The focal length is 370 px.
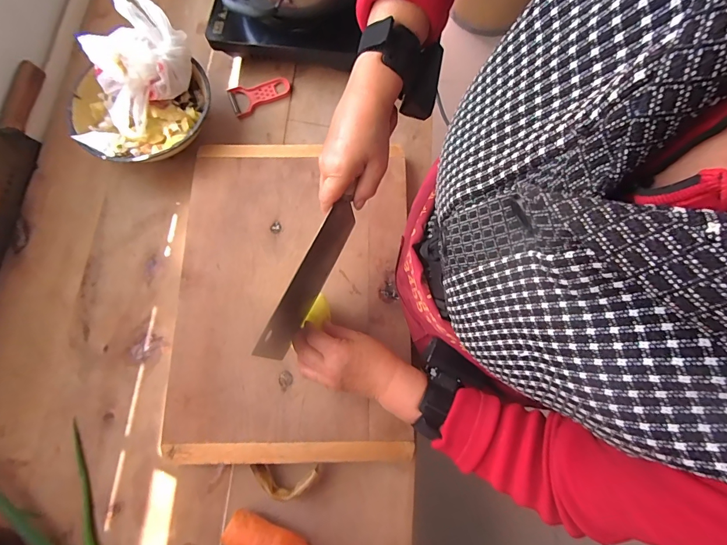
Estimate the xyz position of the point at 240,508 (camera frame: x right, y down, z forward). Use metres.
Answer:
(-0.158, 0.303, 0.472)

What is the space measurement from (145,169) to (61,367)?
0.307 metres

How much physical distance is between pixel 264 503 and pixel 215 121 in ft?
1.856

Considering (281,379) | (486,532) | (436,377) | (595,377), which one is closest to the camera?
(595,377)

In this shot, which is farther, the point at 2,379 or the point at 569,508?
the point at 2,379

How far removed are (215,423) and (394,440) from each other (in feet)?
0.739

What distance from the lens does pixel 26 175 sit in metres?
0.561

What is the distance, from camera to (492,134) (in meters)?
0.227

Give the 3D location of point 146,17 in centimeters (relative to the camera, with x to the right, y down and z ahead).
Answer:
(-29.1, -34.2, 49.3)

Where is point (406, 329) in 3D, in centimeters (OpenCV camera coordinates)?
(5.7, 7.5, 48.6)

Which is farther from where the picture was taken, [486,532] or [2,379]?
[486,532]

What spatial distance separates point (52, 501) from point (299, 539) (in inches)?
12.69

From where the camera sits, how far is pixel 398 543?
0.465m

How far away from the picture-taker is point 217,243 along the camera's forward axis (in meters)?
0.516

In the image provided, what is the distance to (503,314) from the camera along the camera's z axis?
231 millimetres

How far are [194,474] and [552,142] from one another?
54.4 cm

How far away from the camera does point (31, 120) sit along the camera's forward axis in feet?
1.866

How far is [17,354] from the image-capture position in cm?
49.9

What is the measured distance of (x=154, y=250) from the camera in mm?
543

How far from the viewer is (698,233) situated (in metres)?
0.114

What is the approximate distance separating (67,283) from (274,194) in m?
0.324

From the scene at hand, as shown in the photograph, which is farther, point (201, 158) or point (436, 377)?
point (201, 158)

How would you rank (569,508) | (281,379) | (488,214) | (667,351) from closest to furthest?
(667,351), (488,214), (569,508), (281,379)
